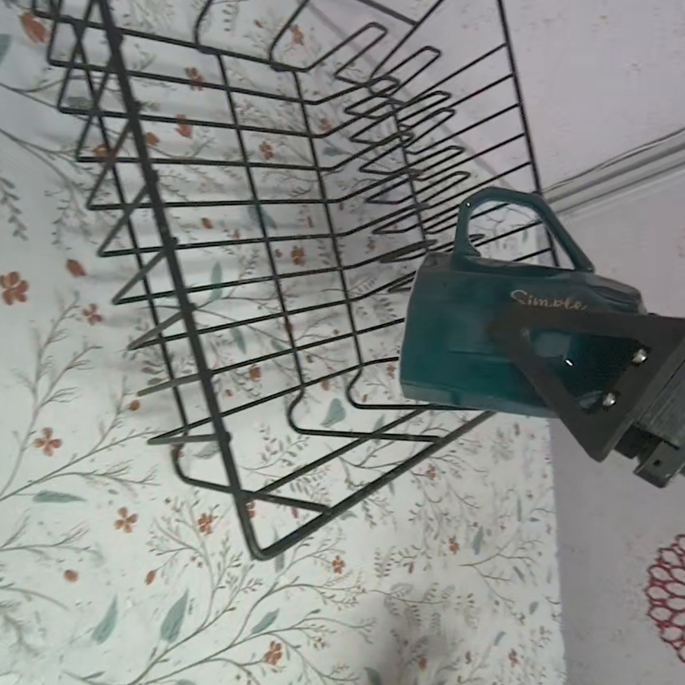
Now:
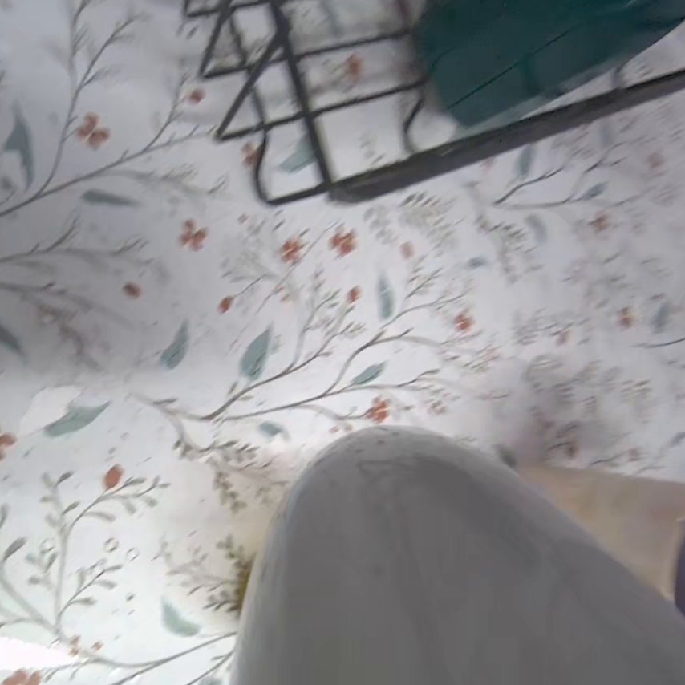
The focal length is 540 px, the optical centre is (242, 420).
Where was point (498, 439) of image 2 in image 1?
[367, 663]
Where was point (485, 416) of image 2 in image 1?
[357, 643]
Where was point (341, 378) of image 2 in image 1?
[243, 629]
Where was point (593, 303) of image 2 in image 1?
[430, 536]
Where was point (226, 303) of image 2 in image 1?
[151, 576]
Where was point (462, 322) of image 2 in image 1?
[337, 565]
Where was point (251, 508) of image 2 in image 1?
out of view
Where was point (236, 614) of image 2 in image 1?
out of view
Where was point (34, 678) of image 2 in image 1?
out of view
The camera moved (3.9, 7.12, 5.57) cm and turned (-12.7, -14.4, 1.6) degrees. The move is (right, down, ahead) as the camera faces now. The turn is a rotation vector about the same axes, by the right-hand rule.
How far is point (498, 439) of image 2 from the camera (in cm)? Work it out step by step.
Match in image 1: (367, 663)
Lens distortion: small, but non-square pixels can throw off triangulation
Depth ≈ 37.5 cm
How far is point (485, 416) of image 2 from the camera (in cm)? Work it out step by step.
Match in image 1: (357, 643)
Lens distortion: small, but non-square pixels can throw off triangulation
Depth ≈ 36.8 cm
